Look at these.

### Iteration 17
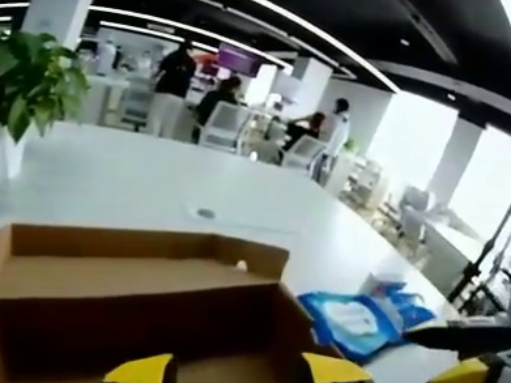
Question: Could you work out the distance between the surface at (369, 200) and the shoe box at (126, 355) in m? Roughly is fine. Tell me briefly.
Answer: Straight line: 4.6 meters.

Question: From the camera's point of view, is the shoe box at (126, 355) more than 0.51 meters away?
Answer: No.

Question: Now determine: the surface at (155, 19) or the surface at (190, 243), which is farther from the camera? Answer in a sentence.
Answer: The surface at (155, 19) lies farther out.


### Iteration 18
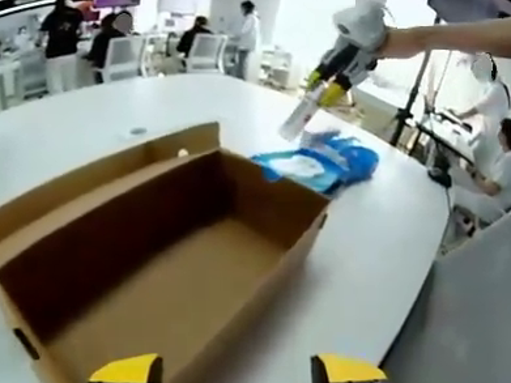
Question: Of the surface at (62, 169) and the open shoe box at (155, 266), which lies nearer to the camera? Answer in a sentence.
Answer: It's the open shoe box at (155, 266).

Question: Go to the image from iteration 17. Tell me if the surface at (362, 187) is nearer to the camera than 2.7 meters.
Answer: No.

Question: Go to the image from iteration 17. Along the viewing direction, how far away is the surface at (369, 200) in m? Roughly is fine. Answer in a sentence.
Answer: The camera is 4.4 meters from the surface at (369, 200).

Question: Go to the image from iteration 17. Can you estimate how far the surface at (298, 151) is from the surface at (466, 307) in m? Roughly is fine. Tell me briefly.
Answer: 2.5 meters or so.

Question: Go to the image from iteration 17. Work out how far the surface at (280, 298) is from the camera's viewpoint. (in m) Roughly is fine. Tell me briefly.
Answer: Roughly 0.3 meters.

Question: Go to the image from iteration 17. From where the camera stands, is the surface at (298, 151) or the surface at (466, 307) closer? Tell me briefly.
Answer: The surface at (466, 307).

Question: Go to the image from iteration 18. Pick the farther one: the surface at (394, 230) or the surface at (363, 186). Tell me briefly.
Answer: The surface at (363, 186).

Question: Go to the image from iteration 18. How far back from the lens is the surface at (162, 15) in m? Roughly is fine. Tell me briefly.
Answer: Roughly 3.1 meters.

